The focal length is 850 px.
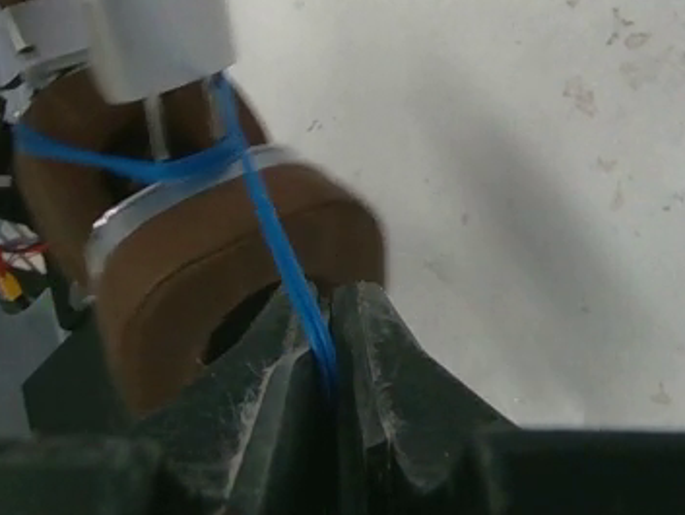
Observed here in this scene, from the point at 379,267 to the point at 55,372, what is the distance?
384 mm

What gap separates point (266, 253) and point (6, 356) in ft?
1.498

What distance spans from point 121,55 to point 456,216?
23.1cm

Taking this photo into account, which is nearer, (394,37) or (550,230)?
(550,230)

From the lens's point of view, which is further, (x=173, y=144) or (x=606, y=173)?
(x=606, y=173)

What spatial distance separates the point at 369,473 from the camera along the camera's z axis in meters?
0.080

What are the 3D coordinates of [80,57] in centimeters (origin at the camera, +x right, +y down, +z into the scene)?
(-8.8, -6.7, 27.9)

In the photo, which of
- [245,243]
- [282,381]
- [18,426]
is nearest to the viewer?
[282,381]

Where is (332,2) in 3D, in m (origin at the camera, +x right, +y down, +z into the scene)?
(-0.005, -0.146, 0.474)

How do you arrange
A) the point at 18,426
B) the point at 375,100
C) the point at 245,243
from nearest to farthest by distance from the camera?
the point at 245,243 < the point at 375,100 < the point at 18,426

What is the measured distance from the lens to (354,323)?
0.374 ft

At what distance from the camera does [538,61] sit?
0.378 m

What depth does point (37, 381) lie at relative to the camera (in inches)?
21.96

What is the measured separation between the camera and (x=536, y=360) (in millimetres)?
349

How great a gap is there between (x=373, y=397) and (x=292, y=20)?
0.430 metres

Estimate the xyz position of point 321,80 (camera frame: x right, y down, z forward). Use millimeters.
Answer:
(-12, -99, 464)

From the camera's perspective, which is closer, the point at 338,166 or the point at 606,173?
the point at 606,173

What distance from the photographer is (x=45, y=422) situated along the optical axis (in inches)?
21.35

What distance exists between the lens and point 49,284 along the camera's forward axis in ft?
1.880

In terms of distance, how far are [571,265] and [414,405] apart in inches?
10.73

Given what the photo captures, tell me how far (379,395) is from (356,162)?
34.9cm

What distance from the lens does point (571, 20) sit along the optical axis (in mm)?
372

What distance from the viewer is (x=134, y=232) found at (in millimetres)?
201
